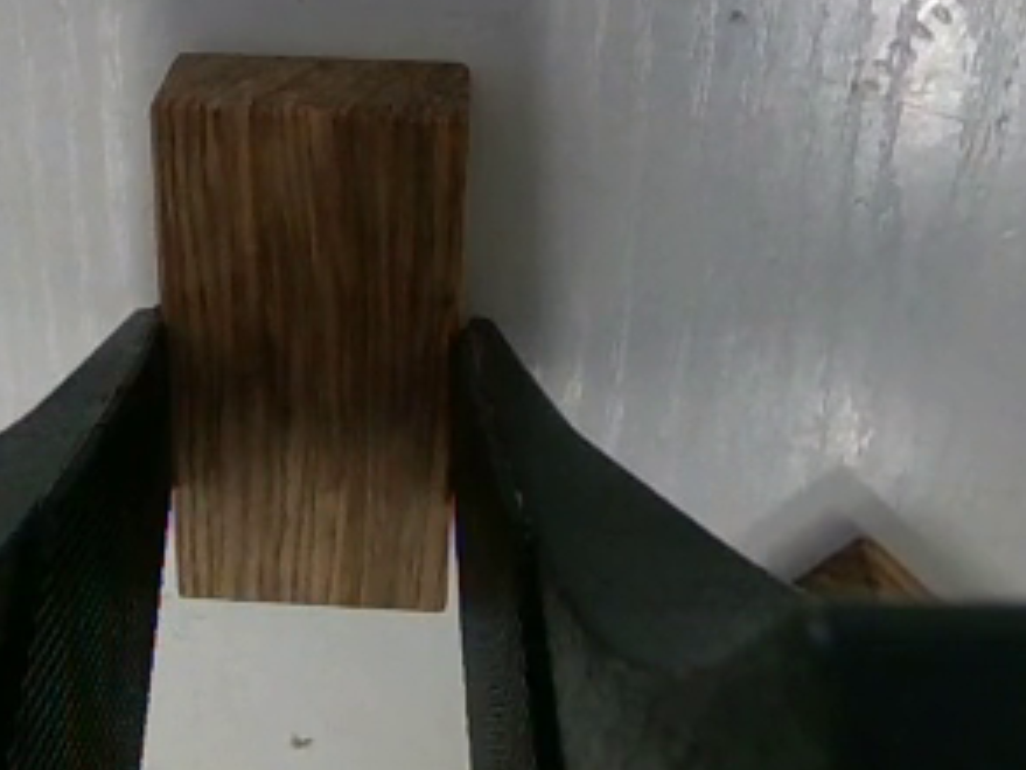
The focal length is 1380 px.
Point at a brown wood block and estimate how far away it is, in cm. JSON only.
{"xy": [309, 173], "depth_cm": 12.8}
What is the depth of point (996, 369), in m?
0.14
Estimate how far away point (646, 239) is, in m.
0.14
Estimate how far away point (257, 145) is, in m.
0.13
